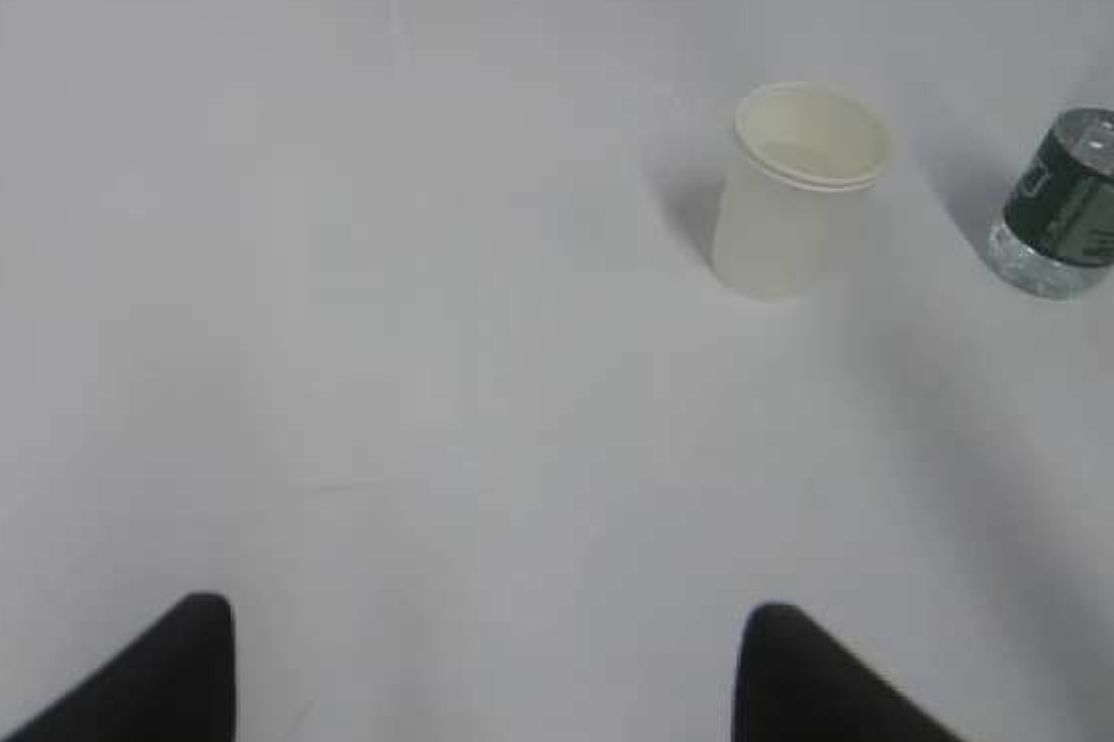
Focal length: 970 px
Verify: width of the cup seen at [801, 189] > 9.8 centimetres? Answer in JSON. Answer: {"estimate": false}
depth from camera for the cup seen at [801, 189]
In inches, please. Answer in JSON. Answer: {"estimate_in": 16.8}
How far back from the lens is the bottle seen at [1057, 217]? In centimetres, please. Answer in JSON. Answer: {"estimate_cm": 47.1}
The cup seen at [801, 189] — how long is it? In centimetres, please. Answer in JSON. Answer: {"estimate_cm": 10.1}
